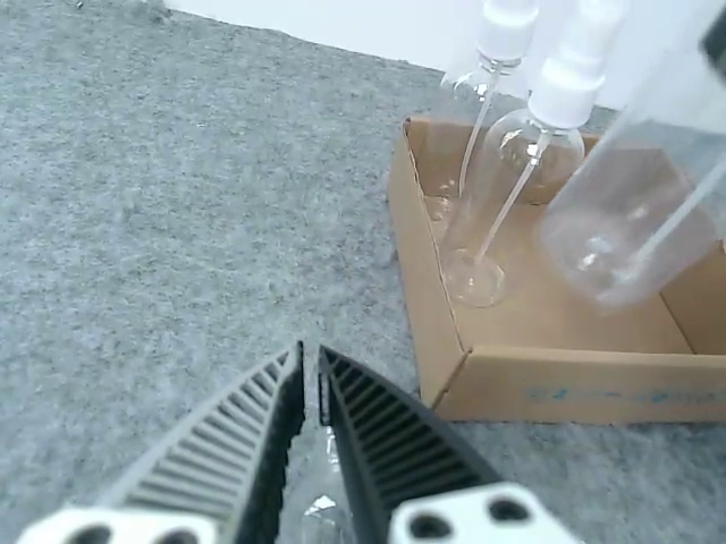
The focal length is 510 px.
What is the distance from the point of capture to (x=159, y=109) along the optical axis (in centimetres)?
40.0

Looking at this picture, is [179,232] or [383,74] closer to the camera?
[179,232]

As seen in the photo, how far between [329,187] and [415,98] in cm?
14.6

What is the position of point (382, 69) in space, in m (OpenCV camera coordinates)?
(0.021, -0.192, 0.478)

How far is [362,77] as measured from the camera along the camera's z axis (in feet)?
1.530

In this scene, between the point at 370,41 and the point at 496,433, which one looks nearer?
the point at 496,433

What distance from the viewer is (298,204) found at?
360 mm

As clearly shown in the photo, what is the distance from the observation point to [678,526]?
25.2 cm

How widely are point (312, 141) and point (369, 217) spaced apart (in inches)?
3.56

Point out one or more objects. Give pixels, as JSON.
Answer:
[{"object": "box", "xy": [425, 283]}, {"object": "held bottle", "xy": [636, 215]}]

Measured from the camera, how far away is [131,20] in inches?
18.28

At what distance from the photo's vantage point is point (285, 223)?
13.65 inches

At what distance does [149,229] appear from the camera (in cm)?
32.6

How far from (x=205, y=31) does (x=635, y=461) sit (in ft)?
1.551

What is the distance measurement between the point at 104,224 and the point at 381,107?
244 mm

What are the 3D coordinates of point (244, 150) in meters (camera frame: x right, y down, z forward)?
(-0.088, -0.095, 0.387)

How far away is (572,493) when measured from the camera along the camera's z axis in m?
0.252
